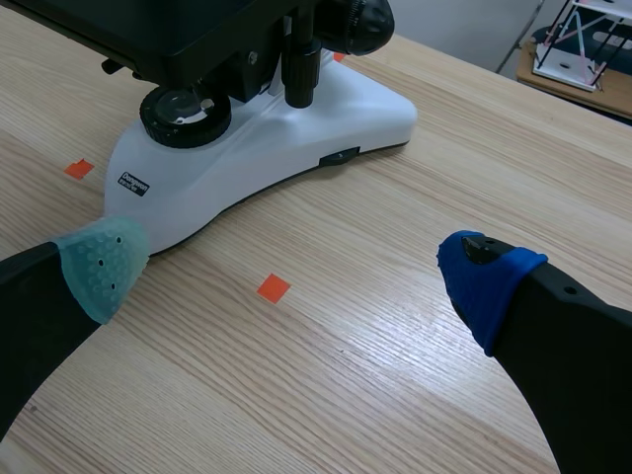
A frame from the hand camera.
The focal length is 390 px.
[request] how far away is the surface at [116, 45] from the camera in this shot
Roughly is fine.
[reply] ~162 mm
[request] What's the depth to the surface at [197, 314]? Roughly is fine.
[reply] ~285 mm
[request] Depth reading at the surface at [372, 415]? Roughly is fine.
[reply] ~256 mm
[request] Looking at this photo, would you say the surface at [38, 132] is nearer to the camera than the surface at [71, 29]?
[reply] no
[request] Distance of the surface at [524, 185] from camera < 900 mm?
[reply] yes
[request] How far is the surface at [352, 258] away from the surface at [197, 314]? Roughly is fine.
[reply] ~129 mm
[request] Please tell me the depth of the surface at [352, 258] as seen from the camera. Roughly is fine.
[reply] ~321 mm
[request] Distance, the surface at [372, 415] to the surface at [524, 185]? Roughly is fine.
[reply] ~270 mm
